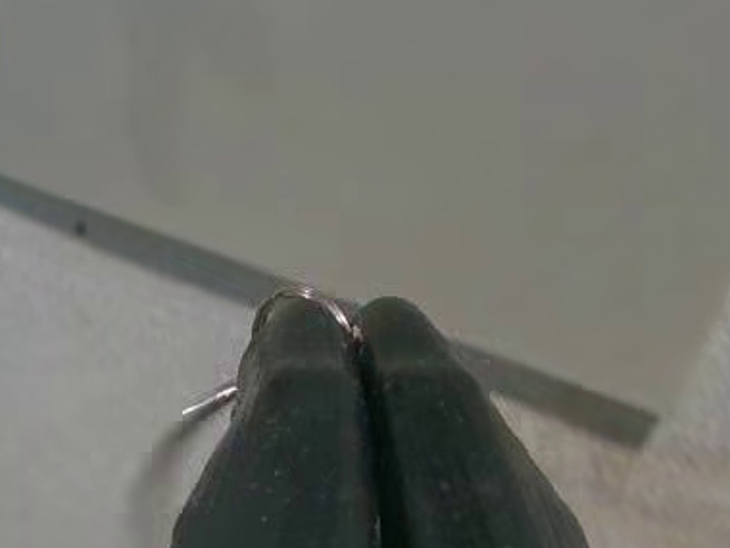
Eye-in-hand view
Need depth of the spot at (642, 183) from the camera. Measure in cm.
Roughly 16.8 centimeters from the viewpoint.

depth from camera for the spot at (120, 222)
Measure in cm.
Close to 22.3 centimeters.

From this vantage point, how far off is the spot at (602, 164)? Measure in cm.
Looks like 16.9 centimeters.

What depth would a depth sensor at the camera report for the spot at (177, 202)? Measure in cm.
About 21.0 centimeters.

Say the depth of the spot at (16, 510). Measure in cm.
Roughly 28.3 centimeters from the viewpoint.

